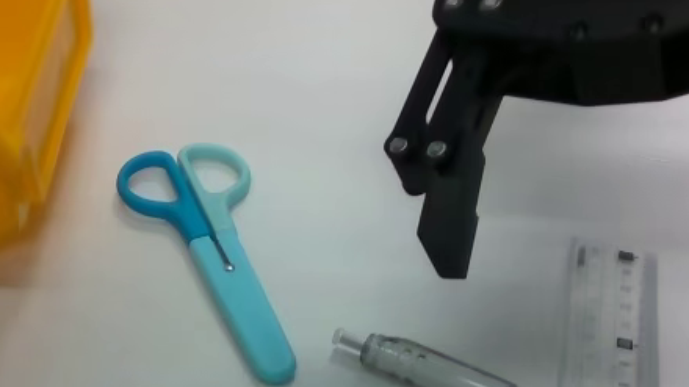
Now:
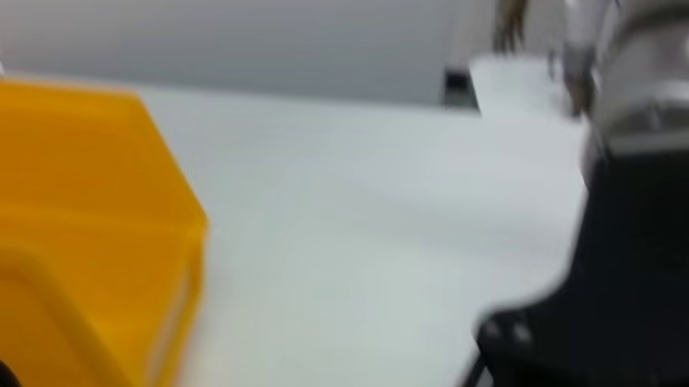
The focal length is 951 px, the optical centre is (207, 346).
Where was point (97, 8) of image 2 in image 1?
out of view
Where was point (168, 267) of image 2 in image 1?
[44, 4]
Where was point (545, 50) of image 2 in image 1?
out of view
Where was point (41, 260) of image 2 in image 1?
out of view
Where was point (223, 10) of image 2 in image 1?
out of view
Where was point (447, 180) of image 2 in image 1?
out of view
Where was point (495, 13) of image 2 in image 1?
out of view
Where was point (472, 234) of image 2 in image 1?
out of view
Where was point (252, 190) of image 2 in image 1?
out of view
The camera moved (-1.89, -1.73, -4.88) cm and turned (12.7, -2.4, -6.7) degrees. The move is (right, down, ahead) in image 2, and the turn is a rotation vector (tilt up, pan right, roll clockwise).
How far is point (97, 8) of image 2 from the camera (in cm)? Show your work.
Match in image 1: out of view, so can't triangulate
Estimated depth ≈ 79.6 cm
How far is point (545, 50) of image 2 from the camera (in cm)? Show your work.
Match in image 1: out of view, so can't triangulate
Estimated depth ≈ 232.8 cm
